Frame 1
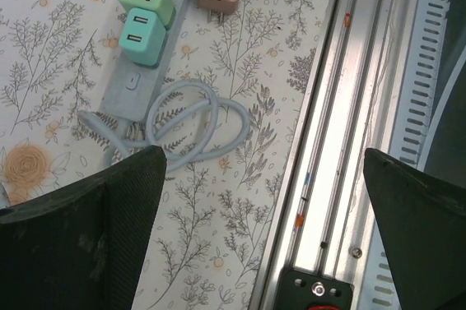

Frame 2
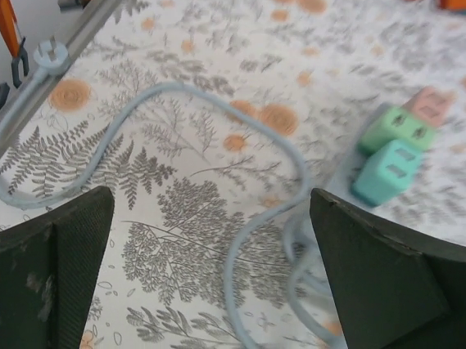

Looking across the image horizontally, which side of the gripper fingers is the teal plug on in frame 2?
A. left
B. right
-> B.
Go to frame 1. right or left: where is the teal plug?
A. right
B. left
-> B.
